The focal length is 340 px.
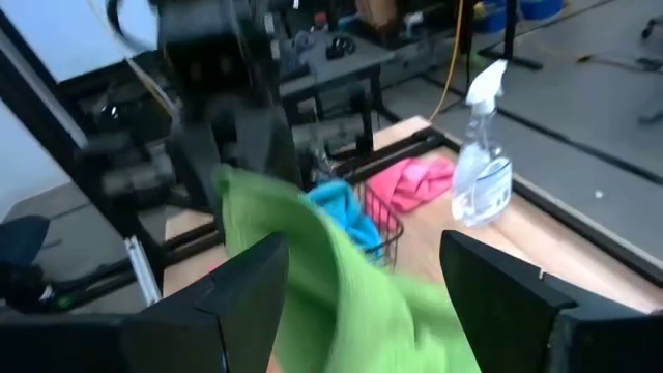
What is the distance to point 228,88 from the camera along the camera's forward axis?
22.2cm

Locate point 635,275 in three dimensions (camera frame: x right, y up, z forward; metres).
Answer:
(0.443, -0.130, 0.495)

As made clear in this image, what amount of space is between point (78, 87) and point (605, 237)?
3967 millimetres

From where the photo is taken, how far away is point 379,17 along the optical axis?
2420 mm

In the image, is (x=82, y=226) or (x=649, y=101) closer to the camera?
(x=649, y=101)

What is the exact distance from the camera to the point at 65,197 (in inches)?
125.76

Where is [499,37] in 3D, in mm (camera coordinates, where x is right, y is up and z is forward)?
(1939, 1787, 3980)

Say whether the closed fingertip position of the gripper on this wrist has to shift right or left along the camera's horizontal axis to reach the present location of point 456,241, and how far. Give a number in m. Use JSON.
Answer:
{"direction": "right", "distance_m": 0.023}

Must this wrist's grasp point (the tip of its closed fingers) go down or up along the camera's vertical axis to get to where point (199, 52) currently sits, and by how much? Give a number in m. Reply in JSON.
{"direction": "up", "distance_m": 0.099}

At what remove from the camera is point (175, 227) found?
2.790 feet

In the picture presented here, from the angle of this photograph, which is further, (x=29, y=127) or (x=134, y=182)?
(x=29, y=127)

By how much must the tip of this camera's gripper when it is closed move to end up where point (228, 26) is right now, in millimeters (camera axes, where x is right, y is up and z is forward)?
(-74, 112, 85)

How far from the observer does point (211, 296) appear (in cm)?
6.4

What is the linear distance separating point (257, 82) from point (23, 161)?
3.741 metres

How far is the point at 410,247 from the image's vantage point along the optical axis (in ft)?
2.100

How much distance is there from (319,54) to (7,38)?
2.722 m

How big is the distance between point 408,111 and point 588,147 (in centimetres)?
136.6

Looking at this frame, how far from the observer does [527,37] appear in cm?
379.2

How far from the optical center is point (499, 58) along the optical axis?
3.528 m

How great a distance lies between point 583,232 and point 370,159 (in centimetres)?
48.3

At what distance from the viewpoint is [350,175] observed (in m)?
0.839

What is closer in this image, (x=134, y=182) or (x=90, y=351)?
(x=90, y=351)

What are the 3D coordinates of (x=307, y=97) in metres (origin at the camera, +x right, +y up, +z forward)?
(-0.097, 0.291, 1.091)

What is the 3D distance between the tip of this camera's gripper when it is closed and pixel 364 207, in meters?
0.642

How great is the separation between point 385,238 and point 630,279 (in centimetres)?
38.3

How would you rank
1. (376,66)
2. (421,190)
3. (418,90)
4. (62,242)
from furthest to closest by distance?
(418,90) > (62,242) > (376,66) > (421,190)

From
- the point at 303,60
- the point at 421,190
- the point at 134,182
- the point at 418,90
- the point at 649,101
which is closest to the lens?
the point at 134,182
